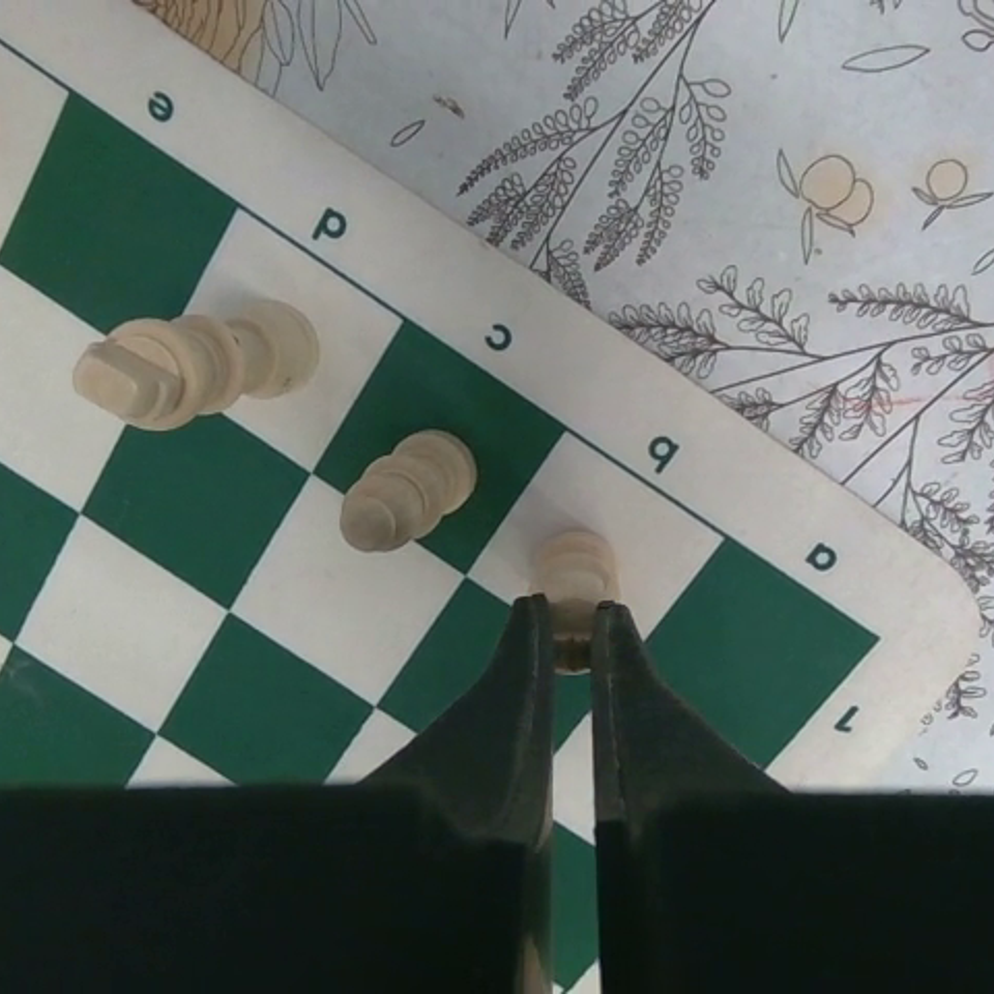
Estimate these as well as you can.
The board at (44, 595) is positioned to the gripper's left.
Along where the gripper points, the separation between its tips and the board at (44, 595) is 2.6 centimetres.
